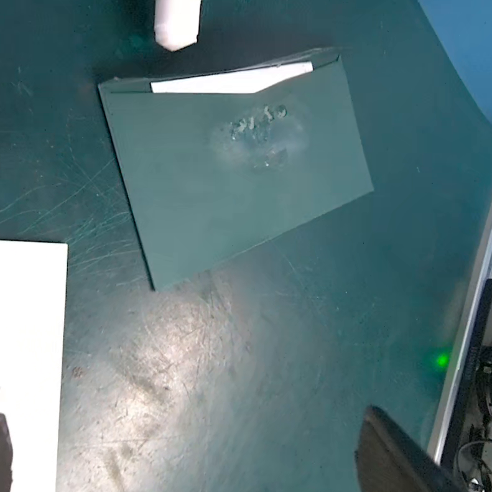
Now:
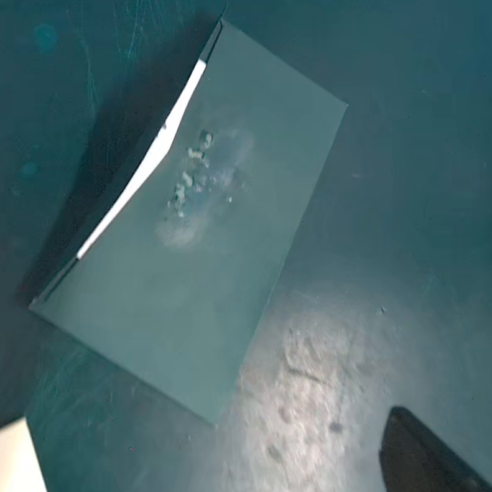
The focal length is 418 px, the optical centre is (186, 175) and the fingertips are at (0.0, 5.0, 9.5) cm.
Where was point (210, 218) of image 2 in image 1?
[248, 161]
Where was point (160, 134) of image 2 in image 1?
[251, 72]
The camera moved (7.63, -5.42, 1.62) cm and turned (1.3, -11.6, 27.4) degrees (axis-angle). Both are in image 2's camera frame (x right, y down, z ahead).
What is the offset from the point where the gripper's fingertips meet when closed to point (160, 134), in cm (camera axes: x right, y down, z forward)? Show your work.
In image 1: (251, 72)
Lens distortion: small
Without the rotation = (251, 72) rotated by (-1.3, 11.6, -27.4) degrees = (282, 39)
Parallax in x = 282 - 160 = 122 px
Pixels from centre = 282 - 186 = 96 px
Depth = (focal length × move right - pixels from centre × move ahead) / parallax = (418 × 7.63 - 96 × 1.62) / 122 = (3189.34 - 155.52) / 122 = 3033.82 / 122 = 24.9 cm
Right of the camera = (x - centre x) × depth / focal length = (160 - 186) × 24.9 / 418 = -1.5 cm
Down from the camera = (y - centre y) × depth / focal length = (134 - 175) × 24.9 / 418 = -2.4 cm
From the fingertips = (right, down, depth) - fingertips = (-1.5, -2.4, 24.9) - (0.0, 5.0, 9.5) = (-1.5, -7.4, 15.4) cm
Would the fingertips close on that exact spot? no
